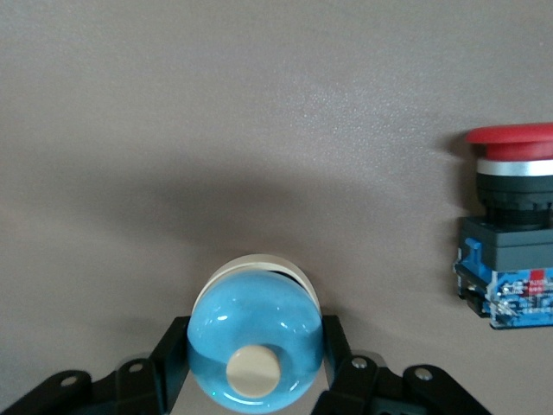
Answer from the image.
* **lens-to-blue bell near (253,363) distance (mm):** 122
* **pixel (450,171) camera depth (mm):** 145
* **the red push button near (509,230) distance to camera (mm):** 123
